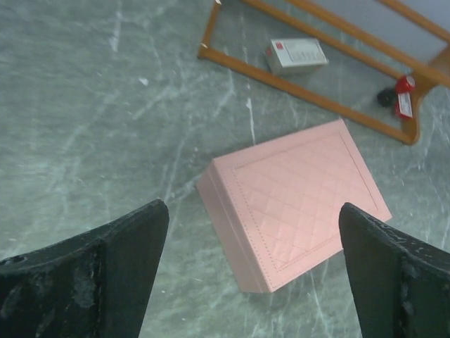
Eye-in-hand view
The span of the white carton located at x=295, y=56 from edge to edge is 0.064 meters.
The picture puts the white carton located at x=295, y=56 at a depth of 0.559 meters.
